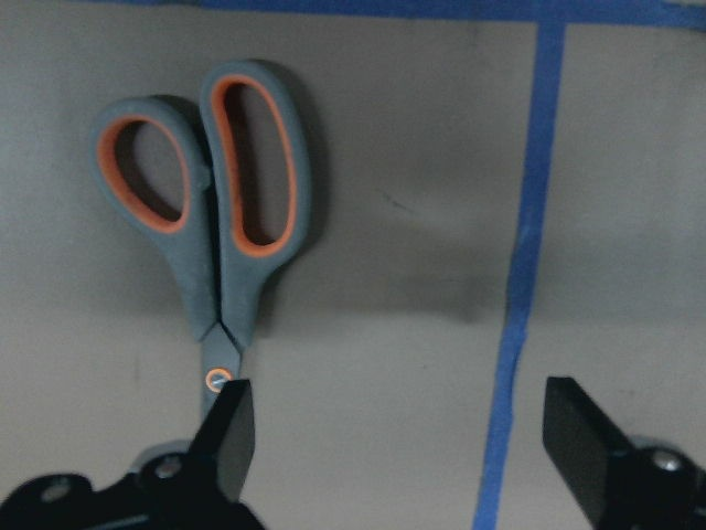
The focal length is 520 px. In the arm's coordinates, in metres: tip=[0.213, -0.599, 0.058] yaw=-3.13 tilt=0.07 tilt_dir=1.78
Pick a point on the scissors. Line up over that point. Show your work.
Scissors: at (221, 254)
Spot straight below the gripper: (389, 311)
Error right in the image ≈ -0.068 m
Error up in the image ≈ 0.029 m
Image right, in the arm's axes = (cos(yaw), sin(yaw)) = (cos(-3.13), sin(-3.13)) = (-1.000, -0.012)
Image up, in the arm's axes = (-sin(yaw), cos(yaw)) = (0.012, -1.000)
Move = error right × image right + error up × image up = -0.068 × (-1.000, -0.012) + 0.029 × (0.012, -1.000) = (0.068, -0.028) m
Goal = tip + move = (0.213, -0.599) + (0.068, -0.028) = (0.281, -0.627) m
Distance to move = √(0.068² + (-0.028)²) = 0.074 m
Lined up to begin with (within 0.02 m)? 0.074 ≥ 0.02, so no
